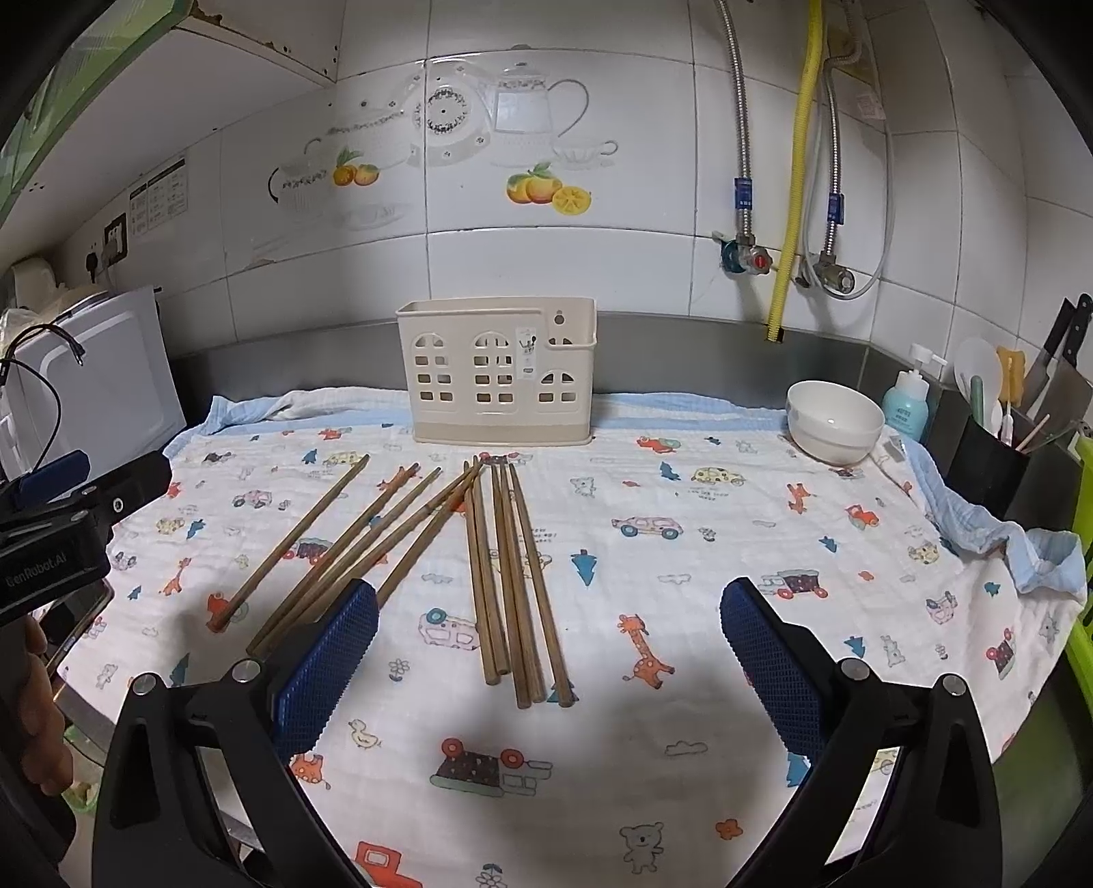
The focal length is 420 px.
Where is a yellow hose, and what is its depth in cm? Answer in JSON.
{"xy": [794, 207], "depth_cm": 38.4}
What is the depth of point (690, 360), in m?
0.51
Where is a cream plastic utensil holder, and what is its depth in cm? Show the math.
Location: (495, 371)
Opposite edges: (406, 371), (592, 371)
Apparent size = 592 - 406 = 186 px
Physical size ≈ 18.6 cm
Depth = focal length * physical size / apparent size = 420 * 18.6 / 186 = 42.0 cm
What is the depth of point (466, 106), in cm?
35.8
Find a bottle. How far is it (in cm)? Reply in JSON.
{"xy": [905, 405], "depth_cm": 36.3}
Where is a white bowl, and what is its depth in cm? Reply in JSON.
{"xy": [825, 408], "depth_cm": 44.1}
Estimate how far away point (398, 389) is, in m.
0.52
